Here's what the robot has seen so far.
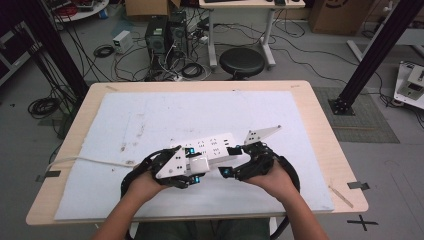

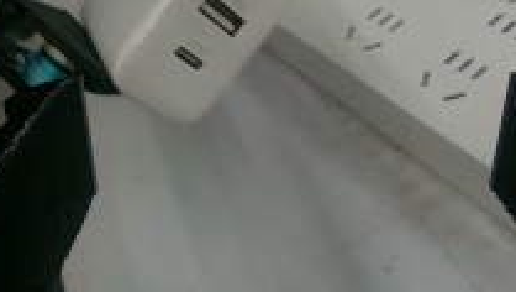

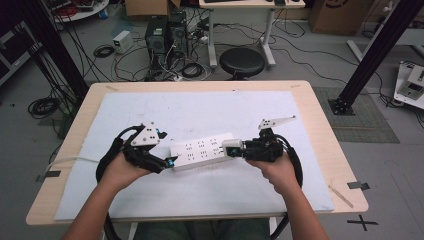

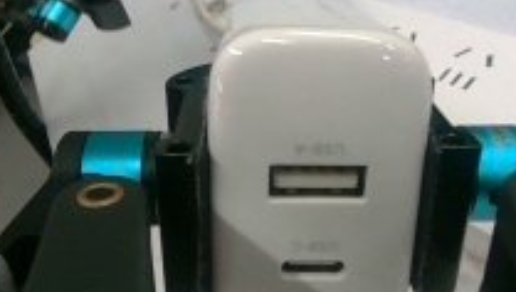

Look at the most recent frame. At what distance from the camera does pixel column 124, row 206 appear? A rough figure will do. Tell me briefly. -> Roughly 3 inches from the viewpoint.
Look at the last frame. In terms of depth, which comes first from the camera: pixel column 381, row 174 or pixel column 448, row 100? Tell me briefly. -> Pixel column 381, row 174, it seems.
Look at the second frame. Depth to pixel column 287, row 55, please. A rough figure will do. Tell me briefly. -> 10 inches or so.
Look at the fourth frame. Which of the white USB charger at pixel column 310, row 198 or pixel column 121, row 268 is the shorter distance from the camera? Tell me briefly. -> Pixel column 121, row 268, I think.
